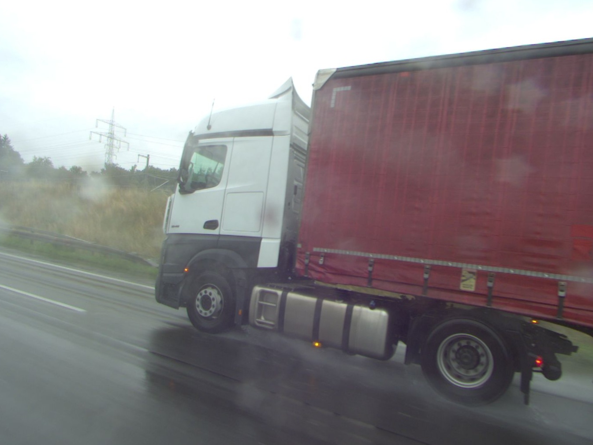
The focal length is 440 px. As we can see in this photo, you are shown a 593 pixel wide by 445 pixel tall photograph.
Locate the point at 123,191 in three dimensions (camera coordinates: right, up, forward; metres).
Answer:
(-12.53, 2.17, 31.17)

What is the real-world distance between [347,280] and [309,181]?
150cm

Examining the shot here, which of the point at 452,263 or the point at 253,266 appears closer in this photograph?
the point at 452,263

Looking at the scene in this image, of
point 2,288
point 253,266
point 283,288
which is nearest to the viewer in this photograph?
point 283,288

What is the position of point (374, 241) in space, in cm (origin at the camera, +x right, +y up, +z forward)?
(100, -24, 563)

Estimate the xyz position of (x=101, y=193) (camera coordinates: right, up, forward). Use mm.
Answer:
(-13829, 1959, 30399)

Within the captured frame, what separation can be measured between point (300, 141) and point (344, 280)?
2.09 metres

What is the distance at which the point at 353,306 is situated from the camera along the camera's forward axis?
553 centimetres

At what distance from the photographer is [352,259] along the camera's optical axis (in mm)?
5667

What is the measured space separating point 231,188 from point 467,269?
362 centimetres

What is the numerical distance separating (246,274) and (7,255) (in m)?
12.4

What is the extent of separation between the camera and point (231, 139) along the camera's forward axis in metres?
6.90

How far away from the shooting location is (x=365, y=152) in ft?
19.1

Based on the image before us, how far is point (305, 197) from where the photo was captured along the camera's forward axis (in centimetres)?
624

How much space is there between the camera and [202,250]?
22.7 ft

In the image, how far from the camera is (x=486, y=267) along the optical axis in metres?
4.98

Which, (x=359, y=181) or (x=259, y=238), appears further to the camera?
(x=259, y=238)

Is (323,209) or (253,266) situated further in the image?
(253,266)

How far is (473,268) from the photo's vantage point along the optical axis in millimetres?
5025

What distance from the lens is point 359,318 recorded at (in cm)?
553

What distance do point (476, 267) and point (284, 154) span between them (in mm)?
3045

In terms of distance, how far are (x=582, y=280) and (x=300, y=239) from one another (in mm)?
3323

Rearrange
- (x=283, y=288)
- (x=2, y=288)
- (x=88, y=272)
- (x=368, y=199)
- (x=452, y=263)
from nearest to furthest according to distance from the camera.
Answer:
(x=452, y=263), (x=368, y=199), (x=283, y=288), (x=2, y=288), (x=88, y=272)
